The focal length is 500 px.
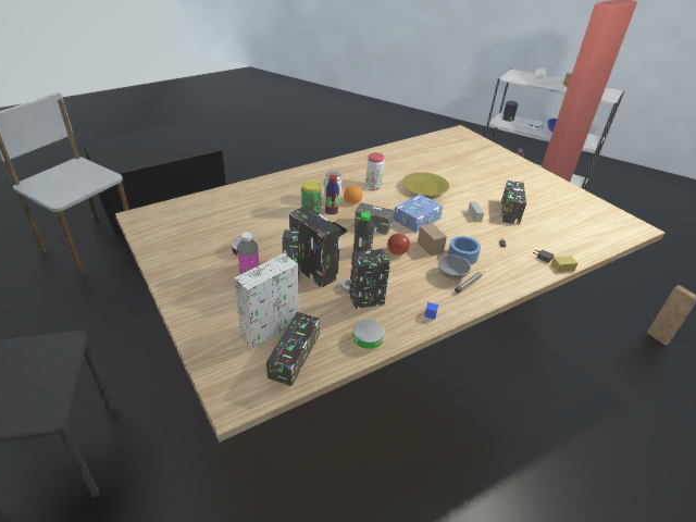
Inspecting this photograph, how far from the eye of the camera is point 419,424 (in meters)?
2.163

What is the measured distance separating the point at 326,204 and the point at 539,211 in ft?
2.623

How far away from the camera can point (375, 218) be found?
5.758 feet

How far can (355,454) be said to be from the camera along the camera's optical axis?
6.672 ft

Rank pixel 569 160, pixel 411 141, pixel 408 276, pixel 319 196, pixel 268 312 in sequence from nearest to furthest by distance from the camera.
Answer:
pixel 268 312
pixel 408 276
pixel 319 196
pixel 411 141
pixel 569 160

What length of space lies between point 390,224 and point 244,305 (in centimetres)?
72.7

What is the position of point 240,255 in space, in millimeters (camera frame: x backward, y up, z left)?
(-1513, 18, 326)

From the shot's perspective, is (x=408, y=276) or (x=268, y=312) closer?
(x=268, y=312)

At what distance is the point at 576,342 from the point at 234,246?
1846mm

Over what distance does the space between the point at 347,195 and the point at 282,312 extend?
68.9 cm

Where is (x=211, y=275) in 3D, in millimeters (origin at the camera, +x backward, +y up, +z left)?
(-1557, -46, 429)

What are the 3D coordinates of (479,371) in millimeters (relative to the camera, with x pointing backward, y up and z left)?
(-2413, -515, -607)

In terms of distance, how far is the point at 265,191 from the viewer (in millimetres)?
1967

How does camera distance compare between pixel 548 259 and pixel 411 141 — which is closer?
pixel 548 259

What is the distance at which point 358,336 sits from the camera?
1.349 metres

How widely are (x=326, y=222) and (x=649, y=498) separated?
5.365 ft

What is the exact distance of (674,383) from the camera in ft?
7.995

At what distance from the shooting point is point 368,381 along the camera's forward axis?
232.3cm

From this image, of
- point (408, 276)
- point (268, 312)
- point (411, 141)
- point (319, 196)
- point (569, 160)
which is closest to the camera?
point (268, 312)

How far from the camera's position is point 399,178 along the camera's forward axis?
209.8 centimetres

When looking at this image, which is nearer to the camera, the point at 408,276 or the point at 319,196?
the point at 408,276

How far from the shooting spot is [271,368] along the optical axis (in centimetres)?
123.0

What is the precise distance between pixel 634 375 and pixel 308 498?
5.315ft
